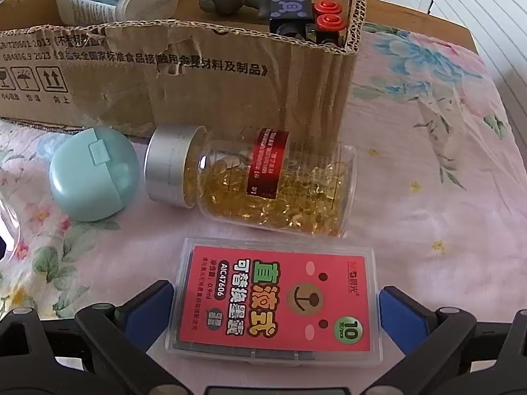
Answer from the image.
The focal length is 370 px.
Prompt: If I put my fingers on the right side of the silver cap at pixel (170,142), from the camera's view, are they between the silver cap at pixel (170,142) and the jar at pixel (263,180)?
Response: Yes.

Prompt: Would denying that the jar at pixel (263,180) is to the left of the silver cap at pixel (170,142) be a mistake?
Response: No.

